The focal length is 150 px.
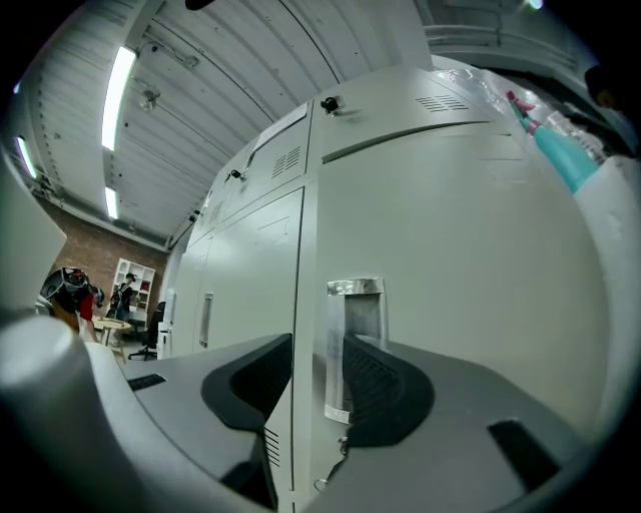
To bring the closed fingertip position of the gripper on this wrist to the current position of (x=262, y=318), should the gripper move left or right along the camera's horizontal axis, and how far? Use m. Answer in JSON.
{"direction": "left", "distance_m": 0.058}

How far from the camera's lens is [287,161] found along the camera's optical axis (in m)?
0.267

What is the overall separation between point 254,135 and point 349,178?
188.8cm

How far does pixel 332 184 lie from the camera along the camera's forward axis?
17.9 centimetres

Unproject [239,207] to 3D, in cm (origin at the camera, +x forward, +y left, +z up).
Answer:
(30.9, 17.4, 11.2)

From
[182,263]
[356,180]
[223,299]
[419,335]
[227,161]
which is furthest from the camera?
[227,161]

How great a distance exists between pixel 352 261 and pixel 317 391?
4.74 inches

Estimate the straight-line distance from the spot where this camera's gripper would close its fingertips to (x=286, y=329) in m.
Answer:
0.052

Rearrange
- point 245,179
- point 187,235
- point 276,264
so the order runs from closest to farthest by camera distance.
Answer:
1. point 276,264
2. point 245,179
3. point 187,235

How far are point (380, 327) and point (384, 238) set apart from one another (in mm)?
74

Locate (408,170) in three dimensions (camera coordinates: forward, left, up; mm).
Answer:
(131, -95, 91)

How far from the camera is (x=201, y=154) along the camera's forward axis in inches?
55.87

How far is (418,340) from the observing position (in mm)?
102

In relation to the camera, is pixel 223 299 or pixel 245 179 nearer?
pixel 223 299

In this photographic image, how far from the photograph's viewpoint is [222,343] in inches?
7.73

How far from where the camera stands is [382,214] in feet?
0.450

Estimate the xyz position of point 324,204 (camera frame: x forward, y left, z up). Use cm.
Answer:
(17.5, -0.8, 6.3)

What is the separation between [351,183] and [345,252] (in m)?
0.087

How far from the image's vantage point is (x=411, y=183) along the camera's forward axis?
0.413 feet

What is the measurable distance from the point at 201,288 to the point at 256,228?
0.686ft

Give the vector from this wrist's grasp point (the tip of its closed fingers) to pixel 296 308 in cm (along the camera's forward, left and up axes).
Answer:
(4.2, 1.4, 0.2)

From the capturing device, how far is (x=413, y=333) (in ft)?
0.334

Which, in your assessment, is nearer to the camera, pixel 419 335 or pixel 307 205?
pixel 419 335

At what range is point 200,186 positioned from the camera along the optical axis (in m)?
1.930

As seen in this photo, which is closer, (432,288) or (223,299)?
(432,288)

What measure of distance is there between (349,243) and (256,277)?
132mm

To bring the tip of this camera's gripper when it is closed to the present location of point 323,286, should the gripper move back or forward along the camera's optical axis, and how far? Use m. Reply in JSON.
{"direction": "forward", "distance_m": 0.034}
